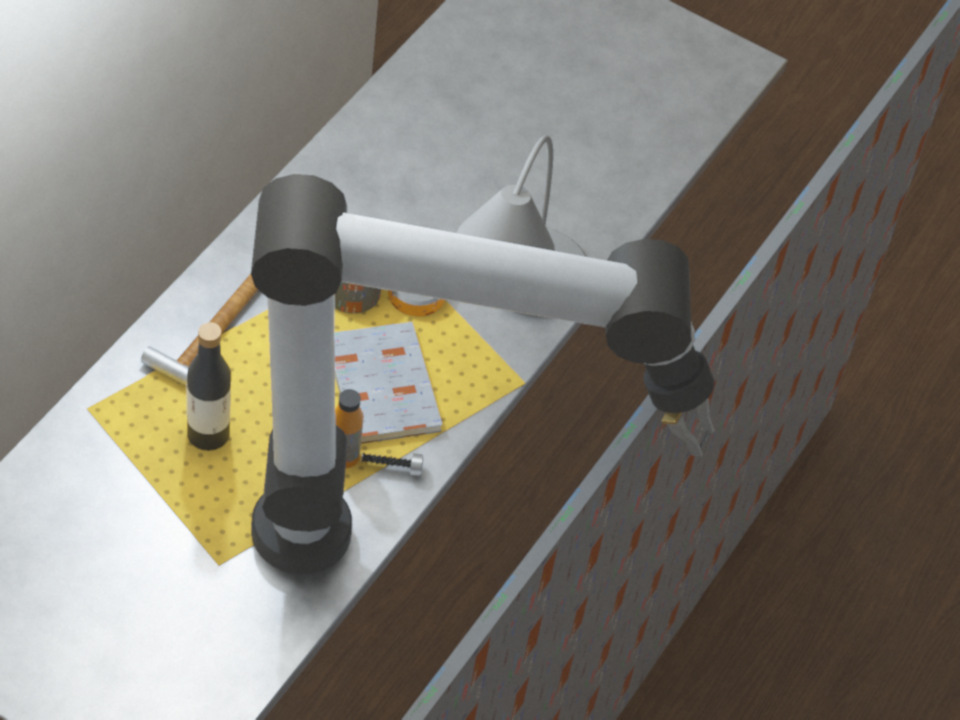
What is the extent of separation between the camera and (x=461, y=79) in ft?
12.662

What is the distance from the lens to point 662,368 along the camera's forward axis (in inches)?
117.88

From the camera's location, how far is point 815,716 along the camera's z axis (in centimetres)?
410.2

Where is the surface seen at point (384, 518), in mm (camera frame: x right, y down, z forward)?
(-131, 218, 3337)

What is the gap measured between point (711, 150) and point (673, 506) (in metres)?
0.618

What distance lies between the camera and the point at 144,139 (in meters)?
3.868

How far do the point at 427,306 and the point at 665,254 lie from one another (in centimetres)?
65.9

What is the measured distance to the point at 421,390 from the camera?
11.323ft

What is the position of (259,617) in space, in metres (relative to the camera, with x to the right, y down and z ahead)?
(-0.292, 0.341, 3.222)

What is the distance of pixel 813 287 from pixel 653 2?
0.628 m

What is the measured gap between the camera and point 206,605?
10.583 ft

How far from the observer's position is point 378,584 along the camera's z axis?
4.178 m

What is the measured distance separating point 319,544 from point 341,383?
28.6cm

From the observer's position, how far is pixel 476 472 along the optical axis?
4.341 meters

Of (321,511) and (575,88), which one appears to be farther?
(575,88)

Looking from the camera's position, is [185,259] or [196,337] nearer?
[196,337]

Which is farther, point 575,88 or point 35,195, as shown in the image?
point 575,88
